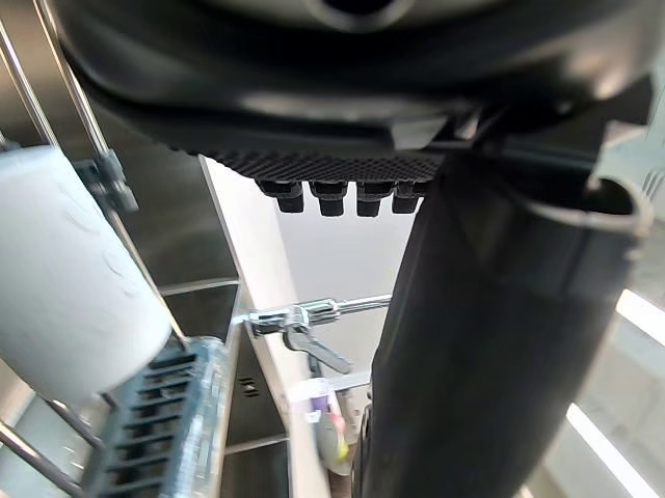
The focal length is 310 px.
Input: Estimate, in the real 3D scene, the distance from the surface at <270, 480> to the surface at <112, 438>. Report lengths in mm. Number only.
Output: 384
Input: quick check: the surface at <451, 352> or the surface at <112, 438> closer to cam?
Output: surface at <451, 352>
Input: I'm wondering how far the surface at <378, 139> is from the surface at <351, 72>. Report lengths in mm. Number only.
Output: 12
